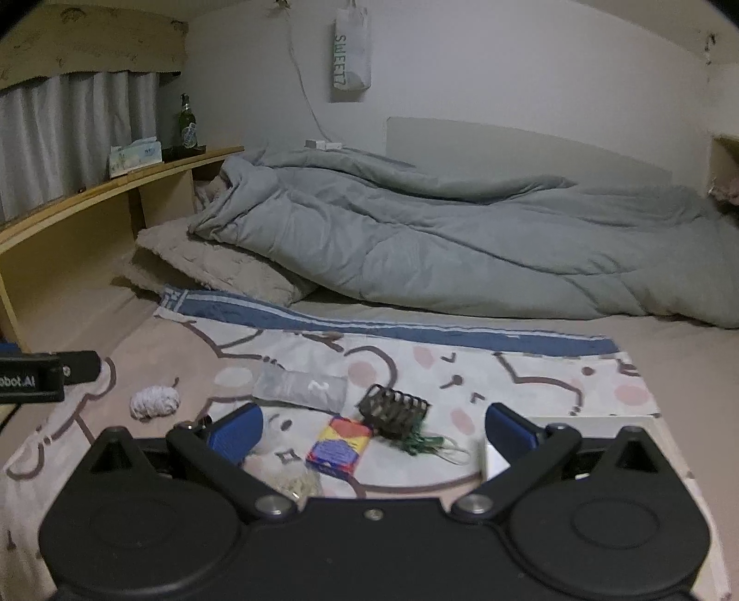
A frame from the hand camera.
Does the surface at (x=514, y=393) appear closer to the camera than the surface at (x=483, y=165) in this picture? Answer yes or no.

Yes

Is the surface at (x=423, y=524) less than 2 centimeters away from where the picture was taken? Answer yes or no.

No

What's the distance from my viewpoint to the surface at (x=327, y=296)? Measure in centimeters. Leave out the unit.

80.5

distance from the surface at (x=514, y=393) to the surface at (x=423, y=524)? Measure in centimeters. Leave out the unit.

49.3

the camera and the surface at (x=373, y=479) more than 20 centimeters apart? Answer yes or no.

Yes

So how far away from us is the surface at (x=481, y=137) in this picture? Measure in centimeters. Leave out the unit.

100.5

